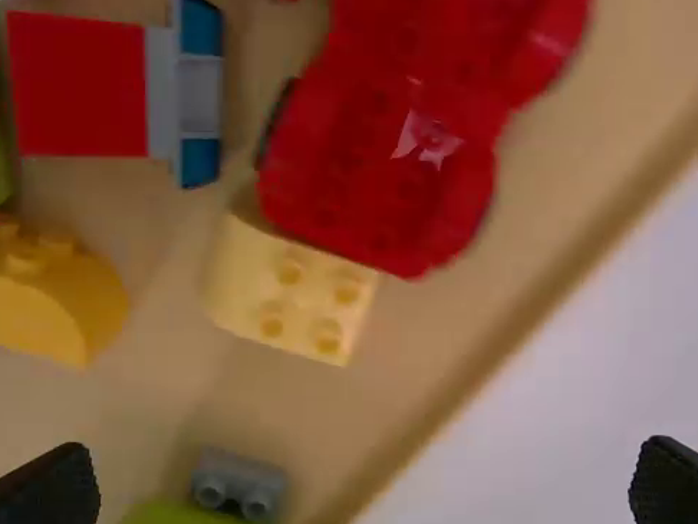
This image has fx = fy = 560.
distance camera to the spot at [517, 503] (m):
0.210
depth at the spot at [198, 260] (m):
0.180
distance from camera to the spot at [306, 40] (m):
0.160
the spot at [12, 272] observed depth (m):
0.152
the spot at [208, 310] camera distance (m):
0.173
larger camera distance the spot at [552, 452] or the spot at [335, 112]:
spot at [552, 452]
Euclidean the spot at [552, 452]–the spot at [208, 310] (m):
0.134
